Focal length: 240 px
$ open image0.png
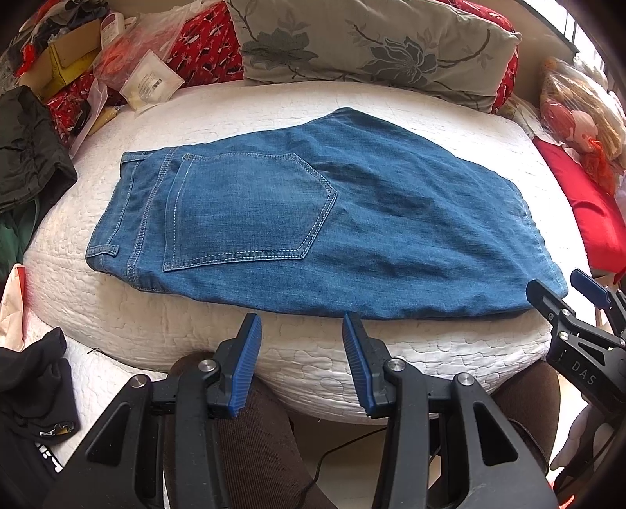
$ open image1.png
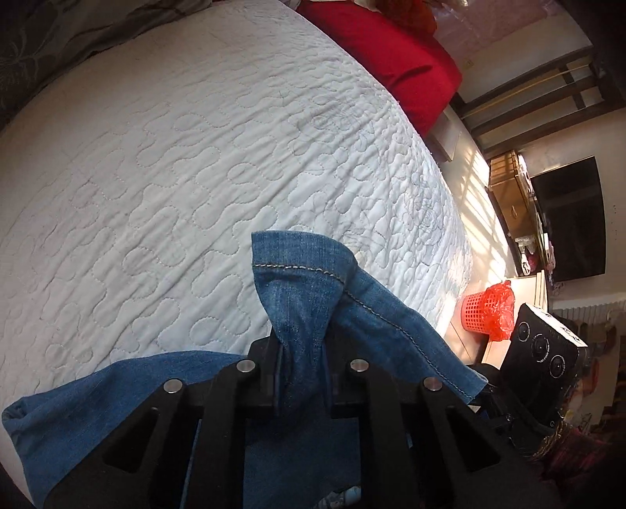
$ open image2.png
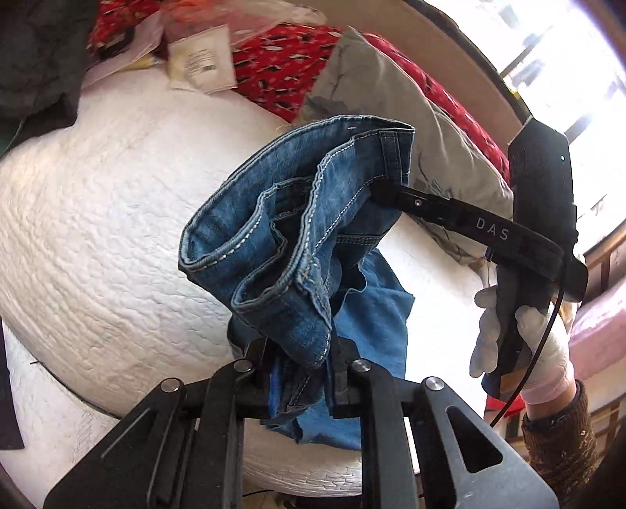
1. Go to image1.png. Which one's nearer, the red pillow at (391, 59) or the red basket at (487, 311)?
The closer one is the red pillow.
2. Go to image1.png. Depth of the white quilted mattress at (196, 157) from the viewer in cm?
17.6 cm.
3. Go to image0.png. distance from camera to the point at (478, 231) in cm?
About 21.6 cm.
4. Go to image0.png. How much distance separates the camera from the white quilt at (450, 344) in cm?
About 20.2 cm from the camera.
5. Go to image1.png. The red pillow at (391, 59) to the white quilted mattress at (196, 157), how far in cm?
The distance is about 51.3 cm.
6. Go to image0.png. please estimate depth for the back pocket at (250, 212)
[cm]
21.2 cm or so.
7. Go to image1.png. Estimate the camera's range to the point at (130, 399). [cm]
10.1 cm, roughly.
